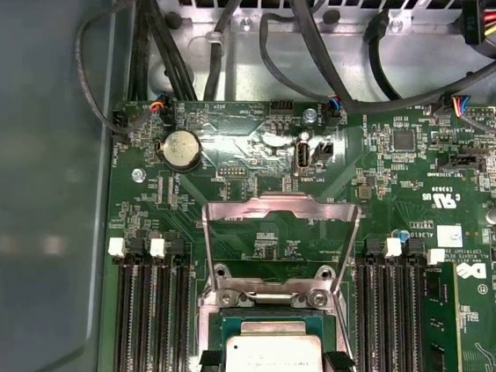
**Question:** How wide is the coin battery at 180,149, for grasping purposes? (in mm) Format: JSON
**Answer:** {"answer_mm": 22}

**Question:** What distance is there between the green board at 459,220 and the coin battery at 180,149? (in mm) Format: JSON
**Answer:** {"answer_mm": 154}

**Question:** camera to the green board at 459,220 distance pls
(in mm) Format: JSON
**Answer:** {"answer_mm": 185}

